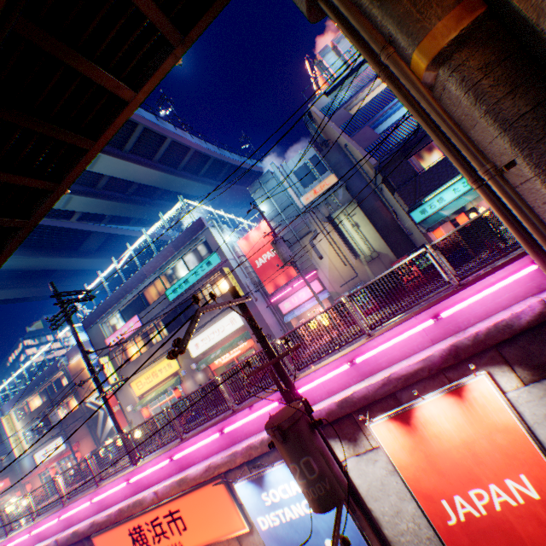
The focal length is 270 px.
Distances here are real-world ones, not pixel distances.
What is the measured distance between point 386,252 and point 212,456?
15.4 m

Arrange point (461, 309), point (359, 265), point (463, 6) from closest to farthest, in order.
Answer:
1. point (463, 6)
2. point (461, 309)
3. point (359, 265)

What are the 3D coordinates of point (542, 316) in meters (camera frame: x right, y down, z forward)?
(5.42, 0.88, 5.50)

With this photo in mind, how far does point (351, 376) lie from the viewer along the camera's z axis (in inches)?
288

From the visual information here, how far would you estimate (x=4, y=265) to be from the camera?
30.4 metres

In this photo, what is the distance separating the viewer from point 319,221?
19.6 m

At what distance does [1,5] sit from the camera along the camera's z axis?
11.4ft

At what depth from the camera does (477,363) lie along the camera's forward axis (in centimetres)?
603

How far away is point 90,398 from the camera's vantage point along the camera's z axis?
1155 inches

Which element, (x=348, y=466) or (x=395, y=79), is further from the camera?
(x=348, y=466)

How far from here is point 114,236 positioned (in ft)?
131

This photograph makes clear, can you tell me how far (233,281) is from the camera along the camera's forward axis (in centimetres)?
1973

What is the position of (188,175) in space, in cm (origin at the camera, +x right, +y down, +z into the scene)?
(-1050, -1221, 3412)

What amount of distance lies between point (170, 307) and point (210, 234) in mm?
6991

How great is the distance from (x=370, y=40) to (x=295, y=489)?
9.84 m

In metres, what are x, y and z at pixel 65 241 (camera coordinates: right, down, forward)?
(-26.49, -3.97, 34.81)

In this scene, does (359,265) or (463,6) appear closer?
(463,6)

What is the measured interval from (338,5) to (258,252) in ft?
55.0

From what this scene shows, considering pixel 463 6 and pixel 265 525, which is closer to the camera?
pixel 463 6

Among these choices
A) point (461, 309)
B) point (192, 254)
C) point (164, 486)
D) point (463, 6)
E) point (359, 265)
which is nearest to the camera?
point (463, 6)

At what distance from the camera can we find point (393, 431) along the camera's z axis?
6055 millimetres

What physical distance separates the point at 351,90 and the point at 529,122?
66.9ft

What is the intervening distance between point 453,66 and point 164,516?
540 inches
